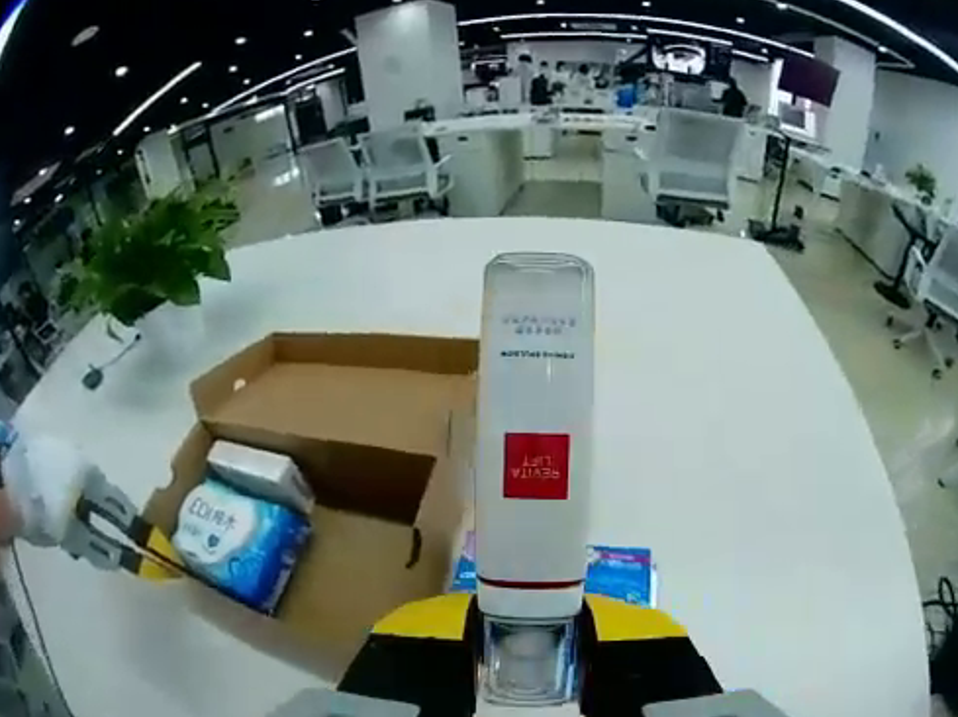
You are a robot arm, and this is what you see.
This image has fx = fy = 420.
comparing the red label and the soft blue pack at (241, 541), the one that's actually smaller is the red label.
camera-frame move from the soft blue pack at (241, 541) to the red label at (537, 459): 0.239 m right, 0.098 m up and 0.189 m back
